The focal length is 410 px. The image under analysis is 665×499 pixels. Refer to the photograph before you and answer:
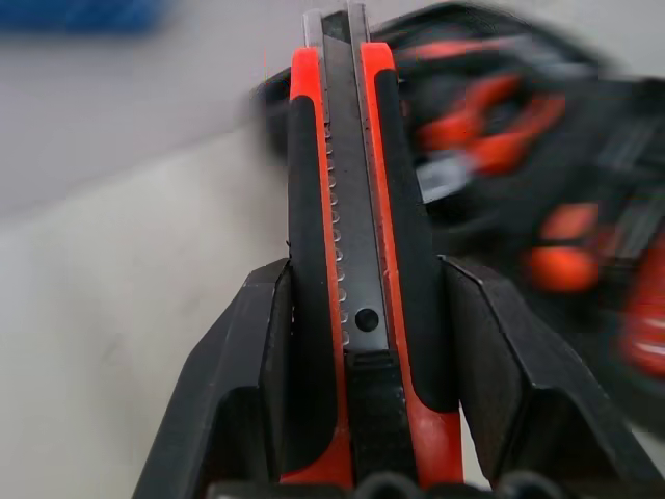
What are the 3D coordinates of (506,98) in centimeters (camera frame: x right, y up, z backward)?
(10.9, 9.6, -25.5)

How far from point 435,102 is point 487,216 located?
0.287 ft

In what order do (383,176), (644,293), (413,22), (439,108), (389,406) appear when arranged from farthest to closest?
(413,22) > (439,108) > (644,293) > (383,176) > (389,406)

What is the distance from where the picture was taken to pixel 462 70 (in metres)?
0.266

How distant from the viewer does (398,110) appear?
11.2 cm

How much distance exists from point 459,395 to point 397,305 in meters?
0.021

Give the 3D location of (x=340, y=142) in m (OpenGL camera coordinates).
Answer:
(0.002, 0.029, -0.111)

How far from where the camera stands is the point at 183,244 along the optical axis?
19.5cm

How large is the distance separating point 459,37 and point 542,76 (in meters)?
0.067

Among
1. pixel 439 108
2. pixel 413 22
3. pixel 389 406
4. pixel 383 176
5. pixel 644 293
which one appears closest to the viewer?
pixel 389 406

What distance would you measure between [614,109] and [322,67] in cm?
23.6

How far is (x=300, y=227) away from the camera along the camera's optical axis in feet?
0.319

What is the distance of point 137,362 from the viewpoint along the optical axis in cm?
15.7

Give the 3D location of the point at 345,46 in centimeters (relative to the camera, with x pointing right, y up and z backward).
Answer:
(0.4, 6.5, -12.9)

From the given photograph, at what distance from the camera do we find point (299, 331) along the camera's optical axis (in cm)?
8.6

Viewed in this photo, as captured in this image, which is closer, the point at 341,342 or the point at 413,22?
the point at 341,342

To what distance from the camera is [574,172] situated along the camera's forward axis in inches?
8.65

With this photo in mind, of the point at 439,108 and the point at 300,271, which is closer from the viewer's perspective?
the point at 300,271

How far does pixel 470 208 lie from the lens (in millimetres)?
191

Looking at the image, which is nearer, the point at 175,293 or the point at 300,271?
the point at 300,271

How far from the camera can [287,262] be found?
0.095 meters

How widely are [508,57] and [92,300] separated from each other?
0.306 m

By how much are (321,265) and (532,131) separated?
7.80 inches
